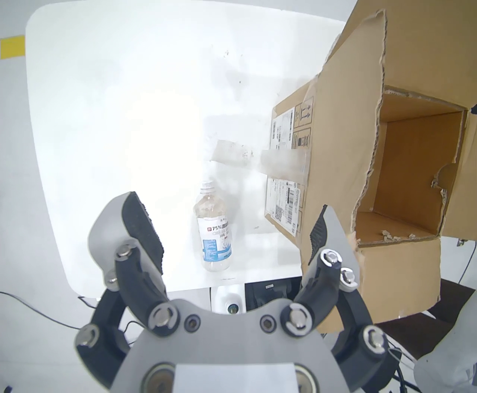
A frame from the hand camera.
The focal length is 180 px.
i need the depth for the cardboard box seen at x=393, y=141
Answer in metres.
0.399 meters

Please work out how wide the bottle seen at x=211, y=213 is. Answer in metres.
0.058 meters

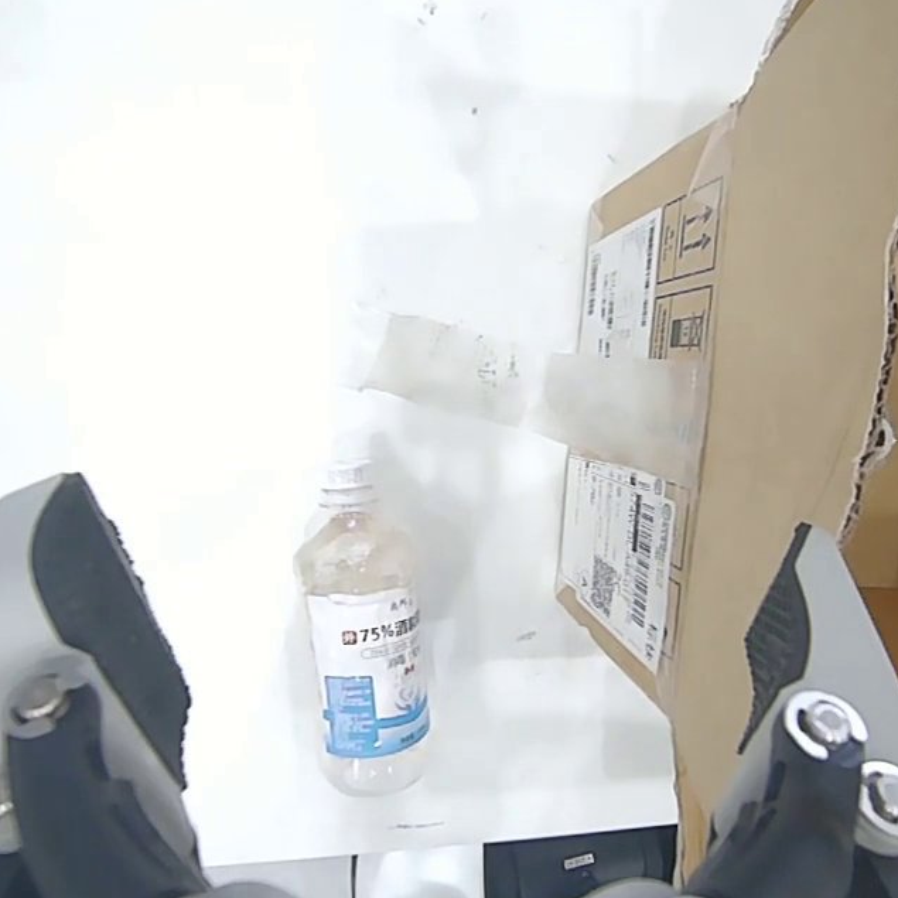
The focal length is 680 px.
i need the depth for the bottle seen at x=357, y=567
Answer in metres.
0.351 meters

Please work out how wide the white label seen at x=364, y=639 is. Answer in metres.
0.055 meters

